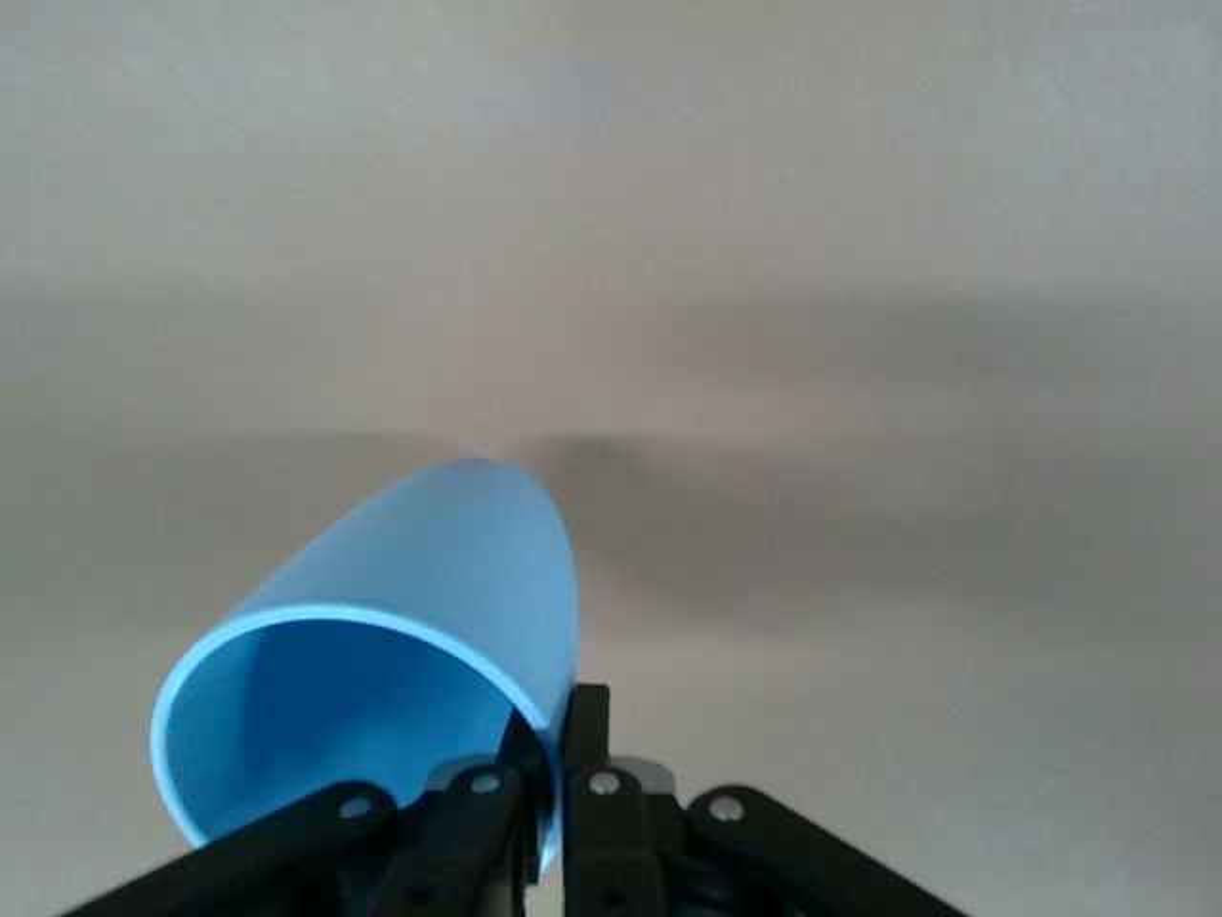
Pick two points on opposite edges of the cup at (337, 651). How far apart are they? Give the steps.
Actual size ≈ 7.0 cm
Edges: (196, 643), (576, 666)
Apparent size = √((576 - 196)² + (666 - 643)²) = 381 px
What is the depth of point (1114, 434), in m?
0.287
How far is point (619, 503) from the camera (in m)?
0.300
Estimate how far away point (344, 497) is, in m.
0.301
